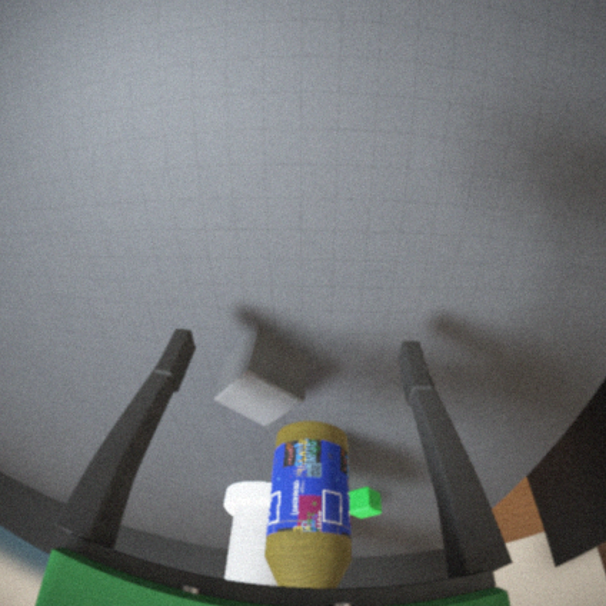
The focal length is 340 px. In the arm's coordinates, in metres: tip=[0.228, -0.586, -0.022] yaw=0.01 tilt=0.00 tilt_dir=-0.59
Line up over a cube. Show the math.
Cube: at (365, 502)
Going straight down, the gripper lands at: (299, 303)
Offset right in the image ≈ 0.060 m
Offset up in the image ≈ -0.219 m
Image right, in the arm's axes = (cos(yaw), sin(yaw)) = (cos(0.01), sin(0.01)) = (1.000, 0.010)
Image up, in the arm's axes = (-sin(yaw), cos(yaw)) = (-0.010, 1.000)
Move = offset right * image right + offset up * image up = 0.060 * (1.000, 0.010) + (-0.219) * (-0.010, 1.000) = (0.062, -0.218) m
Target = tip + move = (0.228, -0.586) + (0.062, -0.218) = (0.290, -0.804) m
Length of the move = sqrt(0.062^2 + (-0.218)^2) = 0.227 m
Lined up before the move (within 0.02 m)? 0.227 >= 0.02, so no
